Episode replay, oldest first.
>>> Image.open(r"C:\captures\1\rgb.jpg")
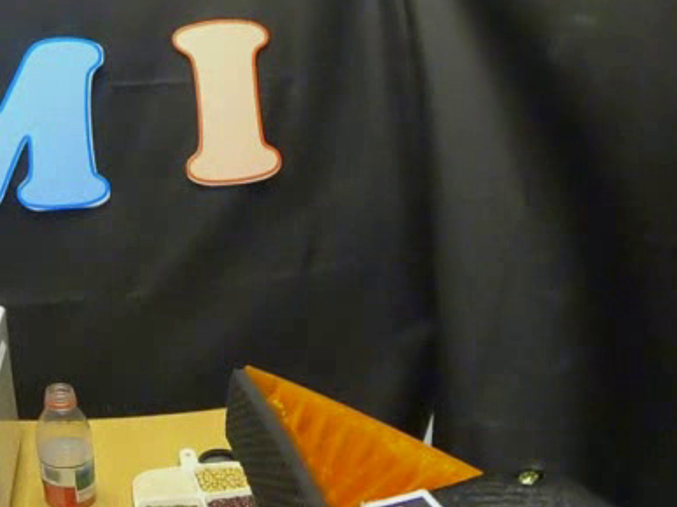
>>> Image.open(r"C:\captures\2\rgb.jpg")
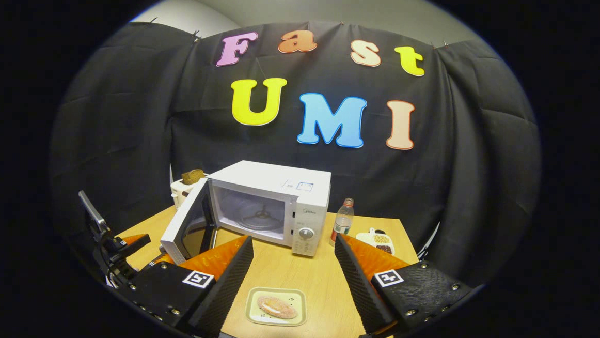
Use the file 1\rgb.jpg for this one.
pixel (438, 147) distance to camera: 90 cm
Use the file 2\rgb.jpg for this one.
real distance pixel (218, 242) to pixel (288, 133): 65 cm
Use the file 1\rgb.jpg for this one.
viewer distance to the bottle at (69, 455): 49 cm
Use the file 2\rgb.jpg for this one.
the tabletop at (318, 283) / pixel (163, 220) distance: 67 cm
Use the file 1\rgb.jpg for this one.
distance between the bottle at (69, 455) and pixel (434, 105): 76 cm
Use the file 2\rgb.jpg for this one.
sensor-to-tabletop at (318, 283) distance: 36 cm
